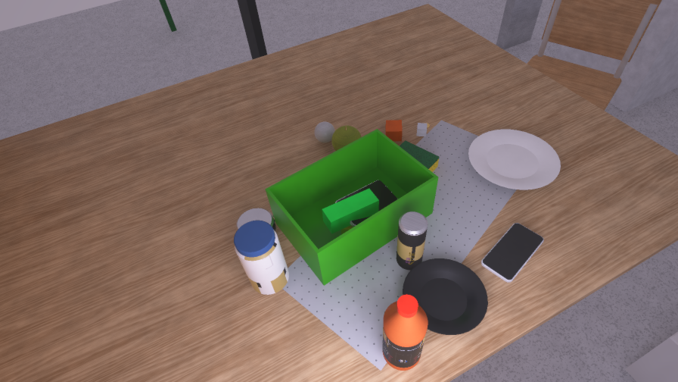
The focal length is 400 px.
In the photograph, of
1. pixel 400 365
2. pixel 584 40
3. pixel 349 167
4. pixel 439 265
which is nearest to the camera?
pixel 400 365

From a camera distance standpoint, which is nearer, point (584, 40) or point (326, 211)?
point (326, 211)

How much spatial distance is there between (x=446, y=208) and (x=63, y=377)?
82.9 cm

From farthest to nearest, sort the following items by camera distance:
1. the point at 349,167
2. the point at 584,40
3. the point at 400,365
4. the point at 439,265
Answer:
the point at 584,40 > the point at 349,167 > the point at 439,265 > the point at 400,365

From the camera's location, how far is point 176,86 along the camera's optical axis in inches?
52.69

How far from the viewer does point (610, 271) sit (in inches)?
31.04

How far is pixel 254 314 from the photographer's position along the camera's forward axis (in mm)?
781

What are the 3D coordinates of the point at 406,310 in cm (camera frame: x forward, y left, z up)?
(57.1, -9.7, -17.0)

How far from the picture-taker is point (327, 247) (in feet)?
2.393

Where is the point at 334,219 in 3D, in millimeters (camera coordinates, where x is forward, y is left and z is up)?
(816, 10, -58)

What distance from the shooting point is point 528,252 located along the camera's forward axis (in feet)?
2.694

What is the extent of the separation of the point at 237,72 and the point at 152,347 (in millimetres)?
934

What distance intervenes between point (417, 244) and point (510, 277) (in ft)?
0.678

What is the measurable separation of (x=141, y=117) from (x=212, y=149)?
0.310m

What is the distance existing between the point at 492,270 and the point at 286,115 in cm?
71.9

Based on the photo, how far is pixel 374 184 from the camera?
3.075 ft

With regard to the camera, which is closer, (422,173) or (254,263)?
(254,263)

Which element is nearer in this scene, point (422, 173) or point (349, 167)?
point (422, 173)

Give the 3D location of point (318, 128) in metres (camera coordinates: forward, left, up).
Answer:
(1.064, 0.055, 0.166)

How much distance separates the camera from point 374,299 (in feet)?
2.571

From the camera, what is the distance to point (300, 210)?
93.9 cm

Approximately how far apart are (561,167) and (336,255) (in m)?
0.618

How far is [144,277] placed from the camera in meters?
0.856
